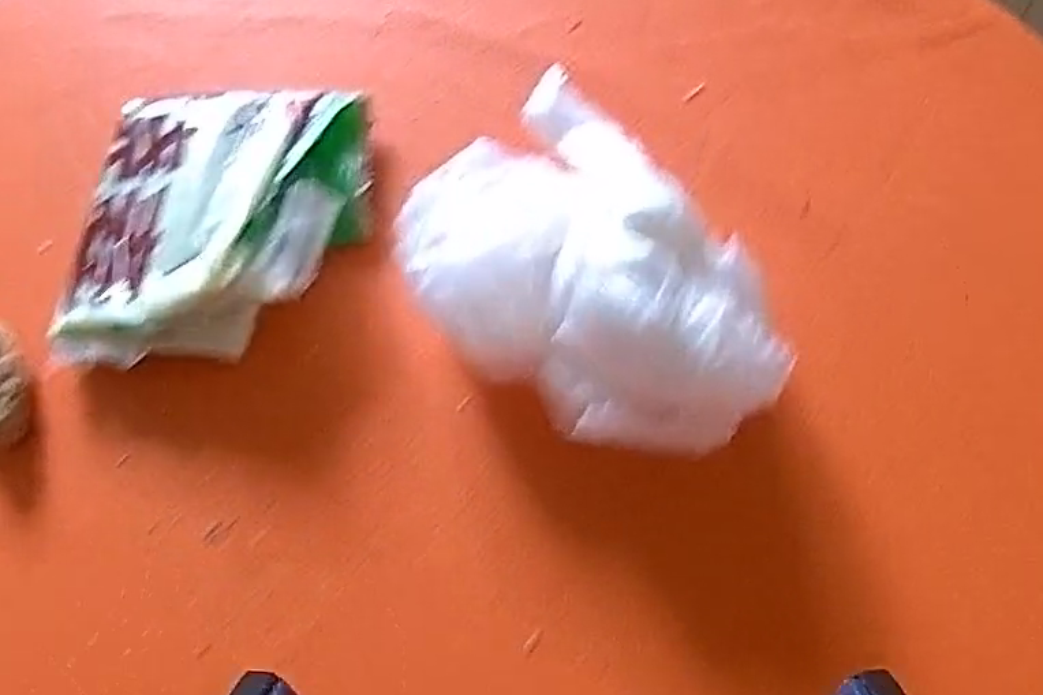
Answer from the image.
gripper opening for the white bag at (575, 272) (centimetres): 4.4
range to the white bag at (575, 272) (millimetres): 128
